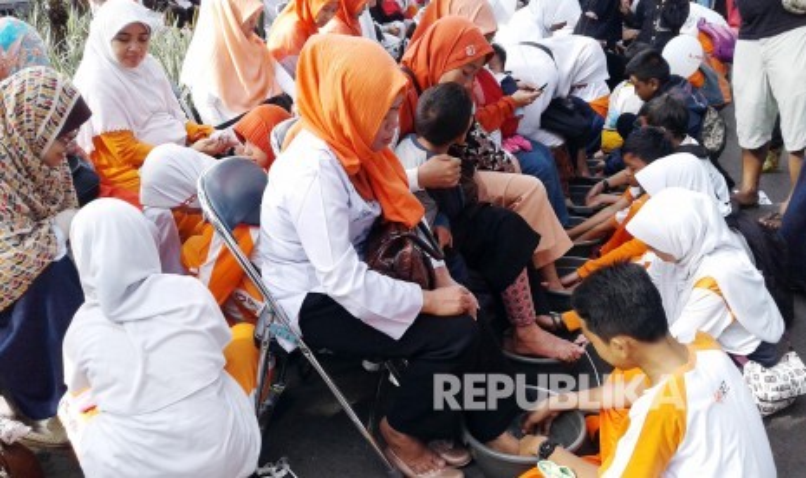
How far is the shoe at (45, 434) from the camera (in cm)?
266.4
